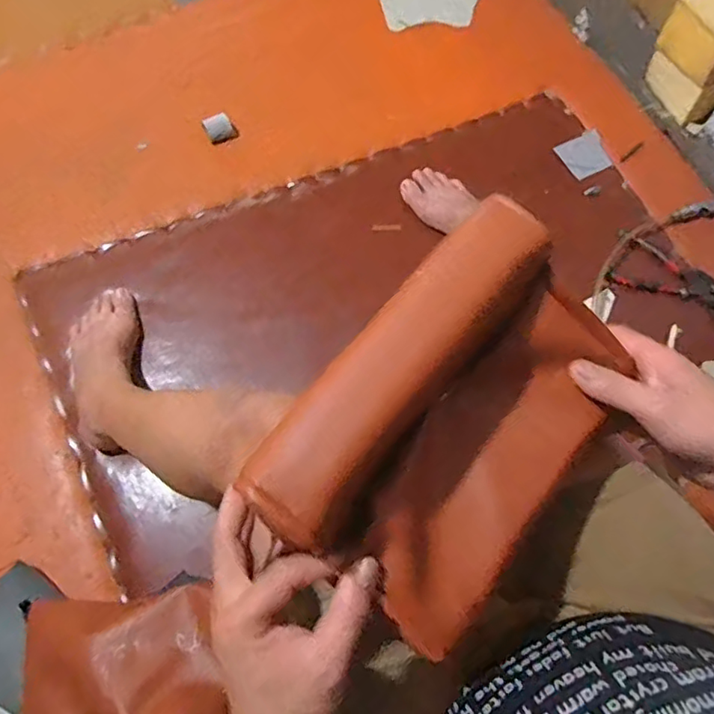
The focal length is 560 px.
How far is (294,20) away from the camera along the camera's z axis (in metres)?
1.081

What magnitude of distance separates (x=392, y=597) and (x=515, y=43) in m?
1.076

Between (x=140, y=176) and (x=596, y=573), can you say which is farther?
(x=140, y=176)

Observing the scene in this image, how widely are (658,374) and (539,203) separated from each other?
2.066ft

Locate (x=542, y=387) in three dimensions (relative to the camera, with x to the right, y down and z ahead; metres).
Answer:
(0.136, 0.022, 0.412)

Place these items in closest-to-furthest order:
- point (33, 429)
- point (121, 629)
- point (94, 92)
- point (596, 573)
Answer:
1. point (596, 573)
2. point (121, 629)
3. point (33, 429)
4. point (94, 92)

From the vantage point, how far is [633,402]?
0.386 m

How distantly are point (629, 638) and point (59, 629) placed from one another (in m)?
0.637

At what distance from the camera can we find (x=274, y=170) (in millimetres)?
986

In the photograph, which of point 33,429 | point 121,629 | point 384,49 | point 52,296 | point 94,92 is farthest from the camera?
point 384,49

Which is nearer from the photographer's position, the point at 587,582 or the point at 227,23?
the point at 587,582

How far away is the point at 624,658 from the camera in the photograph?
0.358 m

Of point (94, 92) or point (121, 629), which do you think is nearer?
point (121, 629)

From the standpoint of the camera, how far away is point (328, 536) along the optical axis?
12.75 inches

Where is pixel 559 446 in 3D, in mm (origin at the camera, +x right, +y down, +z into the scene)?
(149, 66, 412)

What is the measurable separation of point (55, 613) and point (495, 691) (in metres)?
0.572

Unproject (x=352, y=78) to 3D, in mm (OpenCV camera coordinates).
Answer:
(-8, -533, 1068)

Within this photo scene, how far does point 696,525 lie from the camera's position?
1.494 ft

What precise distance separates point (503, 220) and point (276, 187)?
65.5 cm

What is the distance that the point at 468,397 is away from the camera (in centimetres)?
39.6

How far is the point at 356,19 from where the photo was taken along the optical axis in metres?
1.101

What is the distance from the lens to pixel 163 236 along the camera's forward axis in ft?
3.059

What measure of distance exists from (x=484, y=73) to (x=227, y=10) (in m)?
0.510
